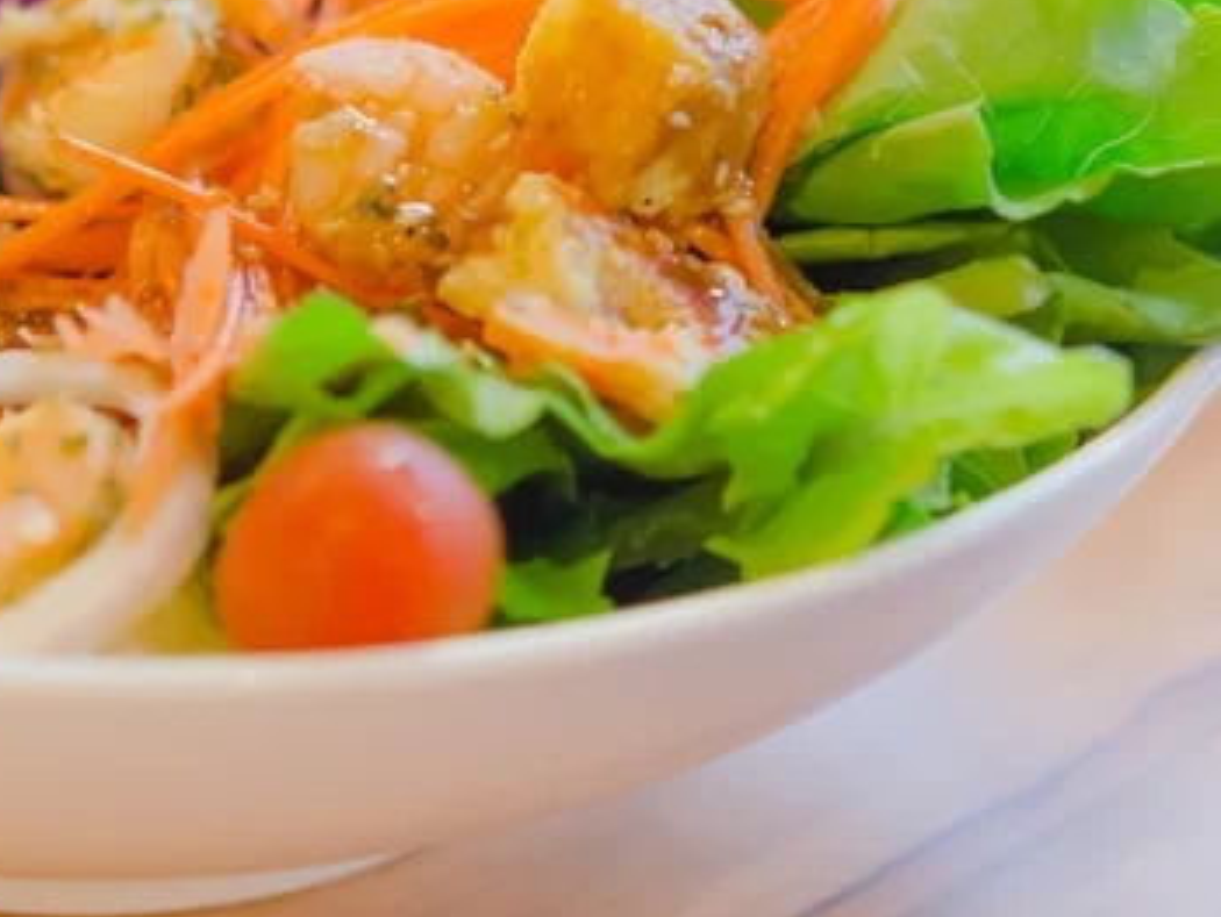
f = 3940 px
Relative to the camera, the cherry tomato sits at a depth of 341 mm.
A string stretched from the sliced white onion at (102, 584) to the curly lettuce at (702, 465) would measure 57 mm.
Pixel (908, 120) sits 405 mm from the camera.
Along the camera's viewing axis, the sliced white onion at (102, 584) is 348 mm out.
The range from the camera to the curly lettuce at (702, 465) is 367 mm.
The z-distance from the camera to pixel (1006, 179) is 407 mm.
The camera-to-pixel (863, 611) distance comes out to 348 mm.
